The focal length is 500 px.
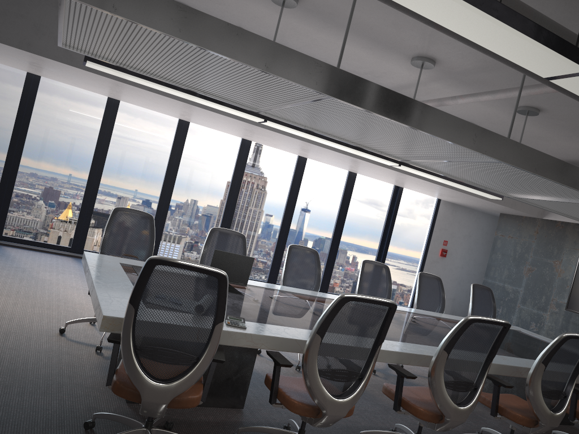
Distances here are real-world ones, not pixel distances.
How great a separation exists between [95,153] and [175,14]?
18.5 ft

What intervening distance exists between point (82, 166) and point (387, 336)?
19.2 ft

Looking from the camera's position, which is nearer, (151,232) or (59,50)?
(151,232)

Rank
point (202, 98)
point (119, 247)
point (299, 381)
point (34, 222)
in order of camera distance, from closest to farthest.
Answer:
point (299, 381) < point (119, 247) < point (202, 98) < point (34, 222)

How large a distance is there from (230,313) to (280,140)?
4.75 metres

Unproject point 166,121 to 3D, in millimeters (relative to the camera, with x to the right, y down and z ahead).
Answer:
(-2033, -1575, 8290)

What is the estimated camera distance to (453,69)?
5.20m

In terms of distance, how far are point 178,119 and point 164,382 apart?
6.52m

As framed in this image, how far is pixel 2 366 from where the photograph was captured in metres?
3.43

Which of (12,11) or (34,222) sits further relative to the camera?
(34,222)

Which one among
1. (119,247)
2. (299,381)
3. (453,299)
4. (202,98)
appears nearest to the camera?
(299,381)

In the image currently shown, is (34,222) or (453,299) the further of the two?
(453,299)

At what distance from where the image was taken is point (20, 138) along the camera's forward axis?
741 cm

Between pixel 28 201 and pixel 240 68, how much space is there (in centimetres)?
571

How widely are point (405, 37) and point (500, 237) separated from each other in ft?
22.3

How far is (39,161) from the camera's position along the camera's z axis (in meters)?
7.56

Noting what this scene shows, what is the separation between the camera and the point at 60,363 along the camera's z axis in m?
3.73

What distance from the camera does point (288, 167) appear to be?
9.31 meters

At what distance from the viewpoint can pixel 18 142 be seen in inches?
292

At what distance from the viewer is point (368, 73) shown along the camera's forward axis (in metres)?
6.02

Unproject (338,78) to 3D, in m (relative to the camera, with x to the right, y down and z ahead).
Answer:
(0.32, -0.90, 3.26)

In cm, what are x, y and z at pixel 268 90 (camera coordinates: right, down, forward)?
(-15, -91, 359)

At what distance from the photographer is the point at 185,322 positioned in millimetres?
2533
